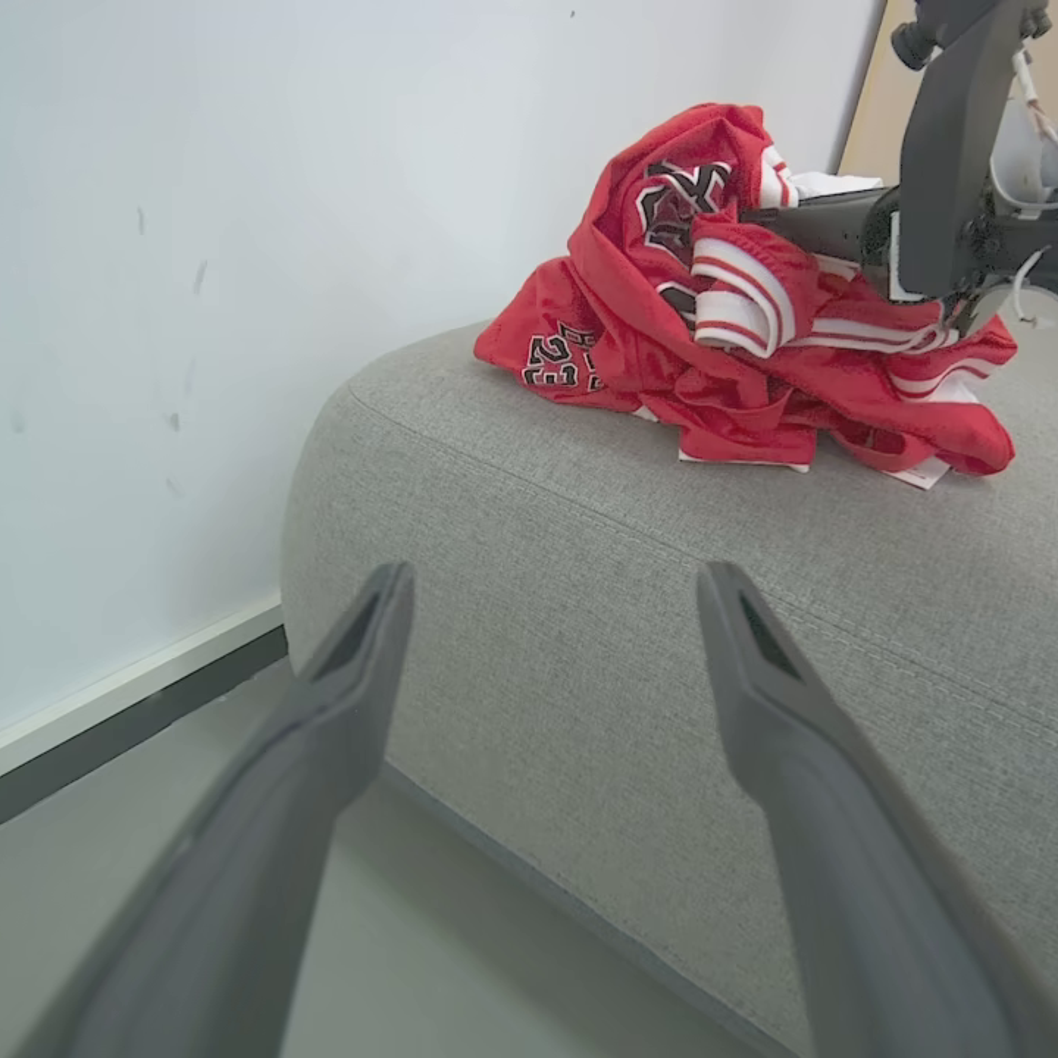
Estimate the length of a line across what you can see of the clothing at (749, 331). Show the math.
Actual size: about 19.6 cm
Edge pixels: (587, 210), (923, 462)
Size in the image = sqrt((923 - 587)^2 + (462 - 210)^2) = 420 px
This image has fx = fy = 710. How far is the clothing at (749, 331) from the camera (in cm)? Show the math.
Distance from the camera = focal length * actual size / size in the image = 710 * 19.6 / 420 = 33.1 cm
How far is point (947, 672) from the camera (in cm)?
28.0
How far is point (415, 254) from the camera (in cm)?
58.9
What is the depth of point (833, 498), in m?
0.331
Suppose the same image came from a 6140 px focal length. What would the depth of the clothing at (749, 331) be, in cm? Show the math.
Distance from the camera = focal length * actual size / size in the image = 6140 * 19.6 / 420 = 286.5 cm
